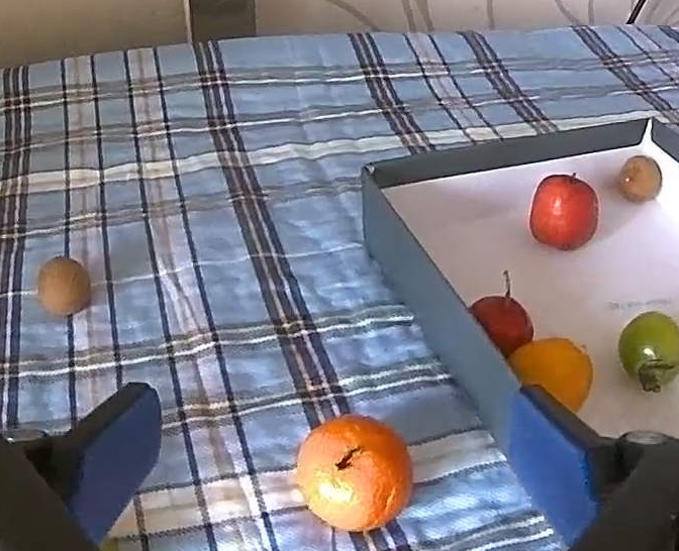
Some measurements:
Question: Estimate the distance from the camera to the spot at 127,40. Answer in mm.
Answer: The distance from the camera to the spot at 127,40 is 558 millimetres.

Question: With the tangerine at 354,473 as zero, what's the depth of the spot at 160,62 (mm)?
Answer: The range offset of the spot at 160,62 beyond the tangerine at 354,473 is 233 millimetres.

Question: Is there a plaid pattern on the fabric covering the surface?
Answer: Yes, it is plaid.

Question: Find the real distance, not the image one, between the tangerine at 354,473 and the spot at 127,40. Answer in mm.
Answer: As the crow flies, the tangerine at 354,473 to the spot at 127,40 is 445 millimetres.

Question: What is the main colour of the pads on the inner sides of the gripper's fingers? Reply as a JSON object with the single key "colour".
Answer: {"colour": "blue"}

Question: whether the spot at 238,307 is farther from the viewer than the spot at 676,77
(yes/no)
Answer: No

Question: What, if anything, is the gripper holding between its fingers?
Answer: Nothing, it is open and empty.

